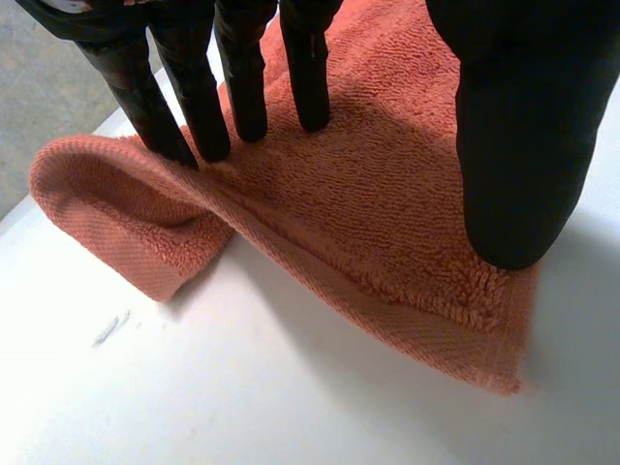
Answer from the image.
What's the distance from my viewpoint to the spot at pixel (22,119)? Roughly 60.4 cm.
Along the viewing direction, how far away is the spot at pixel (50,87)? Roughly 60.2 cm.
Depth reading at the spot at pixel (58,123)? Roughly 62.7 cm.
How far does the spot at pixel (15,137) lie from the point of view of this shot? Roughly 60.8 cm.
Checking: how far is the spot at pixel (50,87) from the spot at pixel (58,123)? Roughly 5.6 cm.
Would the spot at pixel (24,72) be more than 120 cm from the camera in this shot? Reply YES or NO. NO.
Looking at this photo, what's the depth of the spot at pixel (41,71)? Roughly 58.8 cm.
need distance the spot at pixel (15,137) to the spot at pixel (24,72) Roughly 10.4 cm.
